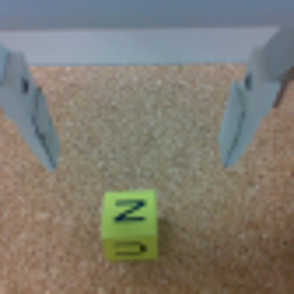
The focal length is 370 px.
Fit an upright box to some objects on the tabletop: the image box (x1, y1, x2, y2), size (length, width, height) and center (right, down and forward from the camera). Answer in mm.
yellow-green letter cube: [102, 189, 158, 262]; [50, 39, 34]; [-12, 49, 253] mm

